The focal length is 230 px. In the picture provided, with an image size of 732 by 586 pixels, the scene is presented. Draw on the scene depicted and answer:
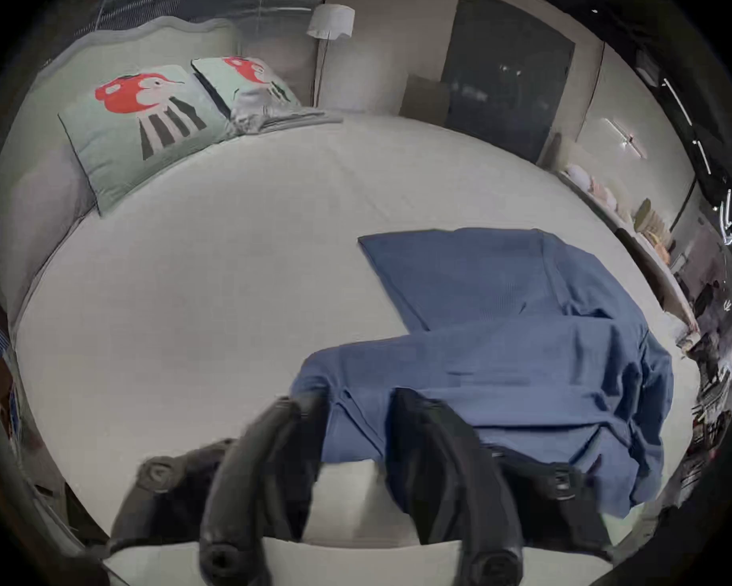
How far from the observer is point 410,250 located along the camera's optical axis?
0.198m

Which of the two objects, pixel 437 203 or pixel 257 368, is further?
pixel 437 203

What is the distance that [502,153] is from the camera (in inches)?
31.88

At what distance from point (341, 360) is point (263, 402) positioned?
0.055 metres

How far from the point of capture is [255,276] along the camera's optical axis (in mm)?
159

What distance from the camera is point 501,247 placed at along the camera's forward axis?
0.243m

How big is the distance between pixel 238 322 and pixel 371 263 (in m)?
0.110

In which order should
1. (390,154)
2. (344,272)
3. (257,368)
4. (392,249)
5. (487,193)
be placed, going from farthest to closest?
(390,154) → (487,193) → (392,249) → (344,272) → (257,368)

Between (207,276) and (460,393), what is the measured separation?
8.14 inches

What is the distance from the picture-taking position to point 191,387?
0.330 feet

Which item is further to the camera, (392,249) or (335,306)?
(392,249)

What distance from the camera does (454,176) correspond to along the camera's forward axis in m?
0.362

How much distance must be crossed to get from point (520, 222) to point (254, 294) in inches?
14.43

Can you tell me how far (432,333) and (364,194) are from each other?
184 mm

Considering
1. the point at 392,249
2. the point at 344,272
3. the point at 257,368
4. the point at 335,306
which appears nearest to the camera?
the point at 257,368

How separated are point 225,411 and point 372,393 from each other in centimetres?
8.5

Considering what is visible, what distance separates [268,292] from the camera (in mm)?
151

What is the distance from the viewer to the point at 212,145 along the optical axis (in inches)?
15.54

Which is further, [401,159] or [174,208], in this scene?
[401,159]

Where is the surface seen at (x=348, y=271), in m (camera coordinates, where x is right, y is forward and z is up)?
(-0.013, 0.173, 0.016)

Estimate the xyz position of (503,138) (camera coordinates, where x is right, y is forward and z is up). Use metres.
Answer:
(1.635, 1.959, 1.849)

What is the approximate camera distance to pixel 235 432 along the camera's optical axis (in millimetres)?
92

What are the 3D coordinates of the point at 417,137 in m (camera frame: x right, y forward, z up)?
(0.155, 0.573, 0.472)
